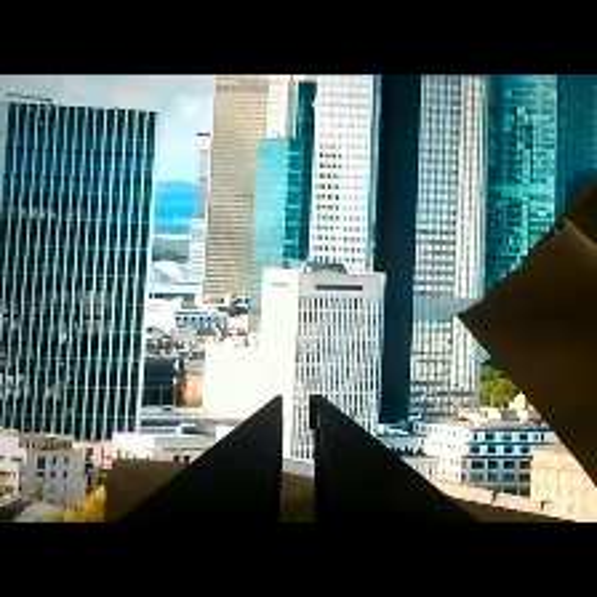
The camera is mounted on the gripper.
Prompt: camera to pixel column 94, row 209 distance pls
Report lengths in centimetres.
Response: 38.0 centimetres

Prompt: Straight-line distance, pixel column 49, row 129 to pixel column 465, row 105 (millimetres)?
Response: 246 millimetres

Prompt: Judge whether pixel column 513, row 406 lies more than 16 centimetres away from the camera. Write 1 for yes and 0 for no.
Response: 1

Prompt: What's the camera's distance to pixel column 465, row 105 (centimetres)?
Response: 36.3 centimetres

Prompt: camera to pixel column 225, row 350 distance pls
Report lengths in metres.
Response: 0.365 metres

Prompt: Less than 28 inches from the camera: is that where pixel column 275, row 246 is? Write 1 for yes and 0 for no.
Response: 1

